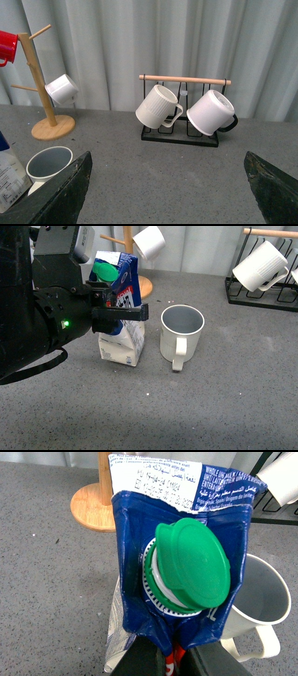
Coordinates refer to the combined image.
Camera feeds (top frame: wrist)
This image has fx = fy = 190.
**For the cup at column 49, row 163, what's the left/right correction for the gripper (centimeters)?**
left by 21.9

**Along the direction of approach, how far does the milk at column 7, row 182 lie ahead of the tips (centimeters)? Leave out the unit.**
15.0

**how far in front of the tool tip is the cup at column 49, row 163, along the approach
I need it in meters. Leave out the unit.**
0.206

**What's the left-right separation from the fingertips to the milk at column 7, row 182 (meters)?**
left by 0.266

